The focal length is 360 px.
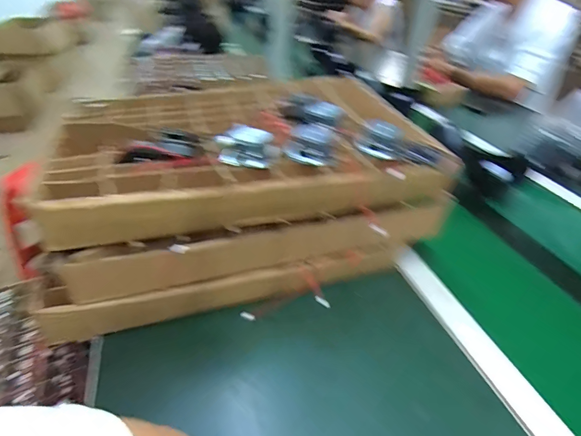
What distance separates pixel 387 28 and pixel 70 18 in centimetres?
192.4

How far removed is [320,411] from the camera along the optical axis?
49.6 centimetres

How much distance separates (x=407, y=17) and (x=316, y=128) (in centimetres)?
196.5

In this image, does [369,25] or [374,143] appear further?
[369,25]

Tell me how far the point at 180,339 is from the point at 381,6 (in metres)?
2.17

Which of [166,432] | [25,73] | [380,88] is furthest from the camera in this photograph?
[25,73]

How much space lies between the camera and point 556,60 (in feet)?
3.96

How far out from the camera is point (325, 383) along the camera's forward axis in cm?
50.1

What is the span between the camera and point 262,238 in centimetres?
45.1

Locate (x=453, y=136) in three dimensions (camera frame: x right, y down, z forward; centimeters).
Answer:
(39.1, -19.5, 87.5)

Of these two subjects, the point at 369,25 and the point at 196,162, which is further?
the point at 369,25

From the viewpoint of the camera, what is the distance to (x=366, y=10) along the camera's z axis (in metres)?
2.08

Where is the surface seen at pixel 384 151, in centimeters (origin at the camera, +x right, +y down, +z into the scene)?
(11.3, -8.0, 44.1)

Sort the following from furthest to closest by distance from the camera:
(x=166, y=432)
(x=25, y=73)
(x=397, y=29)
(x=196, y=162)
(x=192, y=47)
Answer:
(x=397, y=29) → (x=25, y=73) → (x=192, y=47) → (x=196, y=162) → (x=166, y=432)

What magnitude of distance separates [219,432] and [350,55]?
2222mm

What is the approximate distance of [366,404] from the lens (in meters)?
0.50

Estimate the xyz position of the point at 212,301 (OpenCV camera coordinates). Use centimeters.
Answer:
(-9.3, 9.9, 43.3)

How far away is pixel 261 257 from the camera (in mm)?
464

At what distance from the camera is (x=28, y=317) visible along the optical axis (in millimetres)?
620

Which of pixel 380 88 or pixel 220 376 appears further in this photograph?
pixel 380 88

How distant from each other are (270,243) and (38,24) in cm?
232.3

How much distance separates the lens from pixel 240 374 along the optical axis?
18.85 inches

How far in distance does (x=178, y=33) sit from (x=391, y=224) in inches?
50.88
